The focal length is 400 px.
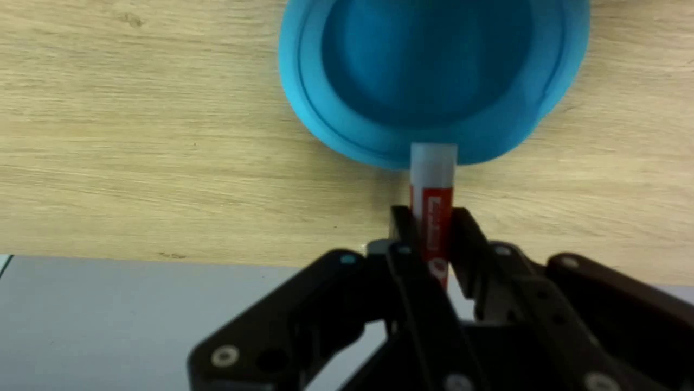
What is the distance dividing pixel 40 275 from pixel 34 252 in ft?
1.745

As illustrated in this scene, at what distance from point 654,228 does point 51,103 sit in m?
0.464

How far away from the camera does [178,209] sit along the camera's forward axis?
33.2 cm

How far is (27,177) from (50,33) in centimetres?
14.9

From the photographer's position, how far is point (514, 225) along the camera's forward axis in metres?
0.344

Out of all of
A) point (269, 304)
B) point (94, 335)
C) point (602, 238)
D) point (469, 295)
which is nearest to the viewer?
point (269, 304)

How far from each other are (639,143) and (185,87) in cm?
28.9

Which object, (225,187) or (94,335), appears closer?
(225,187)

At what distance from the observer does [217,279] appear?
29.09 inches

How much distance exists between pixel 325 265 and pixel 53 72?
0.216m

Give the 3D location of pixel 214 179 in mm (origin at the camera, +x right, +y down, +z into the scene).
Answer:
(-102, -12, 301)

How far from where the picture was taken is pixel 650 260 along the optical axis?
15.28 inches

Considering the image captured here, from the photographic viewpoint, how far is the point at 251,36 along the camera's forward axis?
0.207 metres

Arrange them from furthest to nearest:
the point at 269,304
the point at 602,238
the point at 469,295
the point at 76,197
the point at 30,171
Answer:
the point at 602,238, the point at 76,197, the point at 30,171, the point at 469,295, the point at 269,304

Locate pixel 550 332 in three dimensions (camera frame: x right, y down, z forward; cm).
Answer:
(4.2, 2.9, 8.4)

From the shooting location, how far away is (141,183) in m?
0.307

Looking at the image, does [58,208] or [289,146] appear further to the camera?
[58,208]

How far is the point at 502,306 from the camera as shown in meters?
0.108

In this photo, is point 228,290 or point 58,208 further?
point 228,290

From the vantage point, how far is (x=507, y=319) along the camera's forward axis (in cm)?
10.5

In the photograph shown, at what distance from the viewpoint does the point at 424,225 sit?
0.512 feet

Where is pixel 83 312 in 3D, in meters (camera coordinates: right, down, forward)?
(-0.499, 0.218, 0.746)

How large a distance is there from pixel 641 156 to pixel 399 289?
0.847ft
